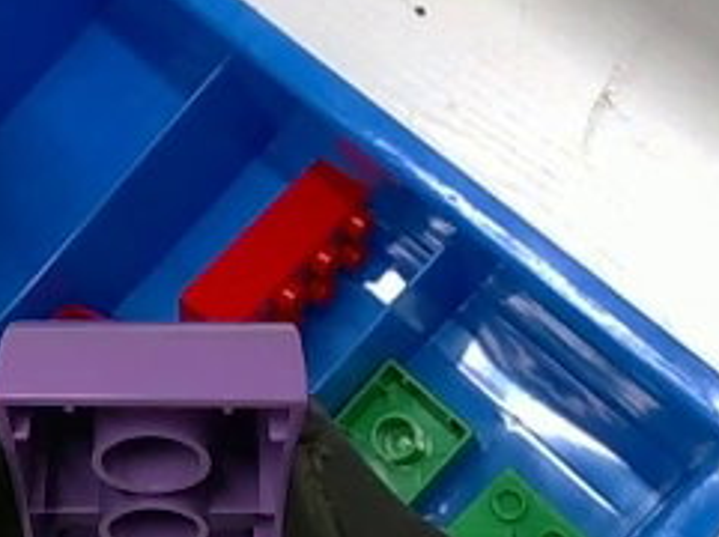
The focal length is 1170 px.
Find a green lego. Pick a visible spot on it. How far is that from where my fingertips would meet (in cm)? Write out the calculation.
Where the fingertips would meet: at (156, 422), depth ≈ 14.9 cm
Green lego: at (407, 437), depth ≈ 33.3 cm
Ahead = object depth − fingertip depth = 33.3 − 14.9 = 18.4 cm
Right of the fingertips ≈ 6.3 cm
Down from the fingertips ≈ 2.5 cm
Straight-line distance = √(ahead² + right² + down²) = √(18.4² + 6.3² + 2.5²) = 19.6 cm
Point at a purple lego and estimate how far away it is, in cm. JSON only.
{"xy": [150, 437], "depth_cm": 13.2}
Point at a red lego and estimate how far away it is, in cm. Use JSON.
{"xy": [275, 272], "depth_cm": 32.3}
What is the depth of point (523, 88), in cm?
36.9
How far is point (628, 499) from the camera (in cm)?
32.6
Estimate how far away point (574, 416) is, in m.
0.335
